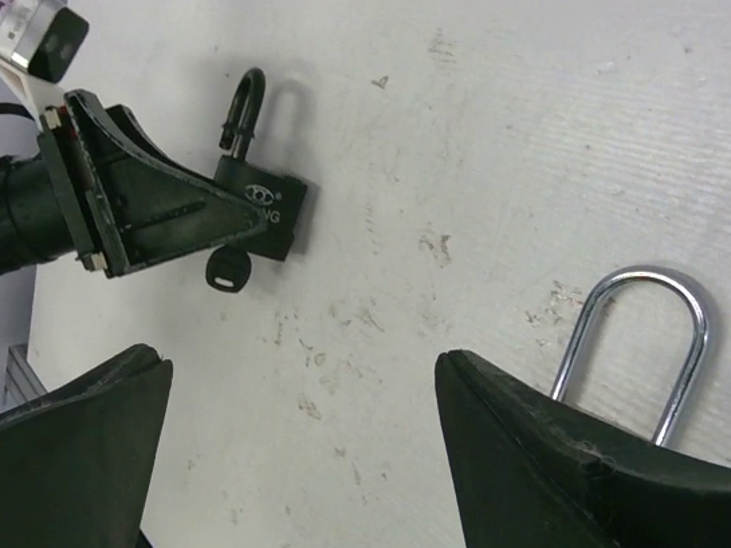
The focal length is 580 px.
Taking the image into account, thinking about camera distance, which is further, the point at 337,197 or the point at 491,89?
the point at 337,197

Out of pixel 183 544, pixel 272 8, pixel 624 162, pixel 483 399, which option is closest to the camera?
pixel 483 399

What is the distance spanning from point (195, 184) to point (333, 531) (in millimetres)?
219

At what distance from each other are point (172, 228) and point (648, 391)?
0.790 ft

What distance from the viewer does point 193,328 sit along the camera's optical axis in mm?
438

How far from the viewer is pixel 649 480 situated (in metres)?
0.065

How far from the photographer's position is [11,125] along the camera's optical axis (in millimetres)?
618

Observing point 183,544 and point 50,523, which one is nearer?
point 50,523

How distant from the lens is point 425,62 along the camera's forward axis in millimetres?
294

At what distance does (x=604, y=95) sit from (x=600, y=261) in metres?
0.066

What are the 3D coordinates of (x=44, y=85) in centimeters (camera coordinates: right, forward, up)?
(-17.7, 30.6, 10.5)

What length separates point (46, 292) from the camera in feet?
2.117

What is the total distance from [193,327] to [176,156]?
135 mm

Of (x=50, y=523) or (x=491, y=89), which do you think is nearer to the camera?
(x=50, y=523)

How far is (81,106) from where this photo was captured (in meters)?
0.289

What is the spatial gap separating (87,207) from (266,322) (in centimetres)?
13.3

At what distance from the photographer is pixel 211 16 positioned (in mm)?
413

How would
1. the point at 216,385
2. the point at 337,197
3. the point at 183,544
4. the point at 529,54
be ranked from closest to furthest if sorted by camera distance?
the point at 529,54
the point at 337,197
the point at 216,385
the point at 183,544

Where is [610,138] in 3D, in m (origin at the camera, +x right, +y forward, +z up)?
(0.096, 0.239, 0.053)

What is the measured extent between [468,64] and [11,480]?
0.260 meters

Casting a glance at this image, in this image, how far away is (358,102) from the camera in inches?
12.72

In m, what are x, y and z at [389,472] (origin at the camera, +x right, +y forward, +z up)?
(0.012, 0.315, -0.107)

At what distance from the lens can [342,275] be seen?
334 millimetres
